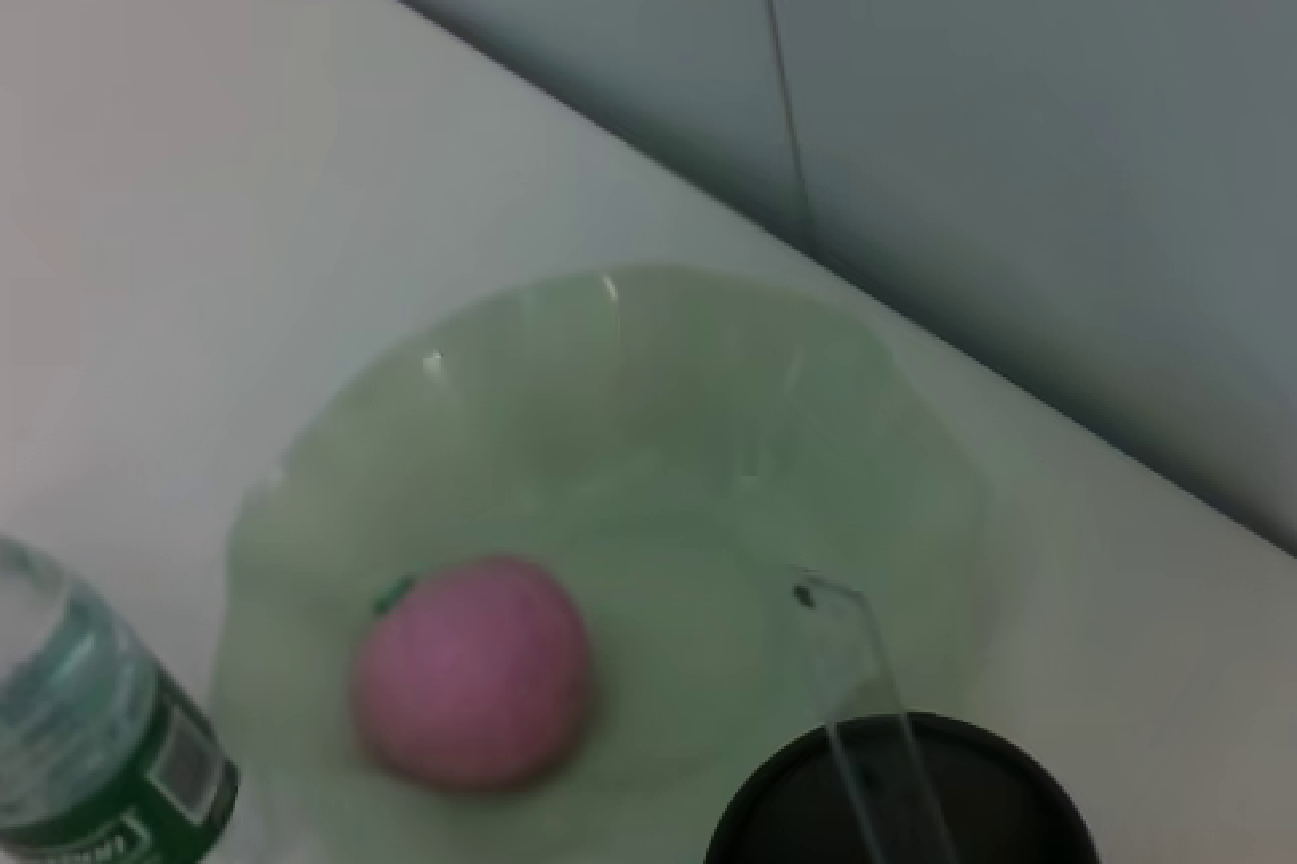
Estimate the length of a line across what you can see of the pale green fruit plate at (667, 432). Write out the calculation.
Real size ≈ 20.8 cm
Opposite edges: (313, 828), (881, 343)
Apparent size = √((881 - 313)² + (828 - 343)²) = 747 px
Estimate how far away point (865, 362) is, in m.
0.485
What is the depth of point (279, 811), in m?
0.474
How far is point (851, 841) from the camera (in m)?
0.353
